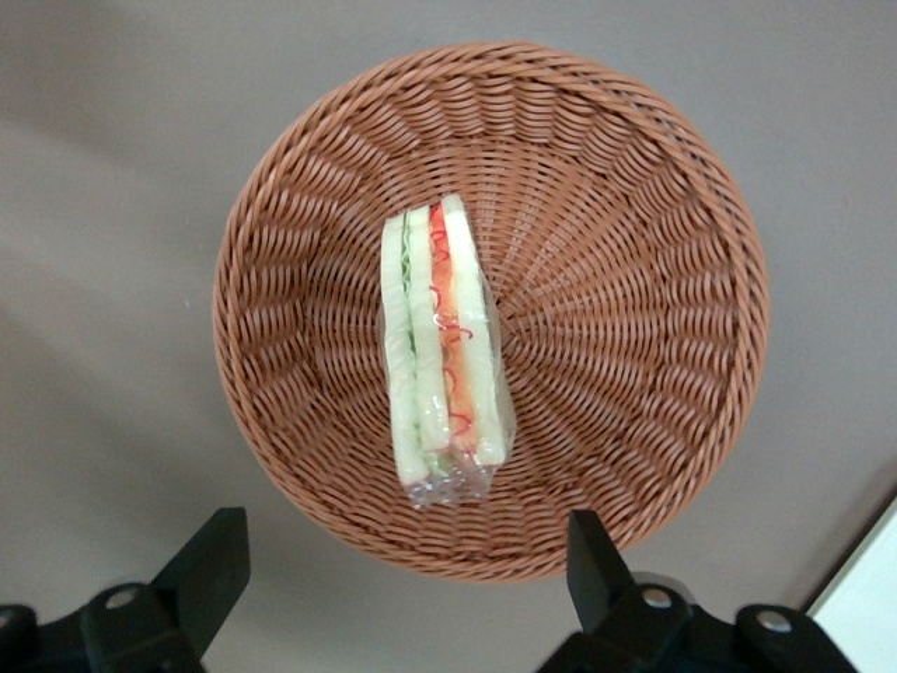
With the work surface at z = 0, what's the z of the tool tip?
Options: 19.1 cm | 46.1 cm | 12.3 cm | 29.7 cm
19.1 cm

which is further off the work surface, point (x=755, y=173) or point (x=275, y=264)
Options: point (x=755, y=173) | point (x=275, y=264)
point (x=275, y=264)

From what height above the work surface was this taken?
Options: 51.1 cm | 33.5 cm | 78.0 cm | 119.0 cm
33.5 cm

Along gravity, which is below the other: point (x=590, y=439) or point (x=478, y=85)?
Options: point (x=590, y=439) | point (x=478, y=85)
point (x=590, y=439)

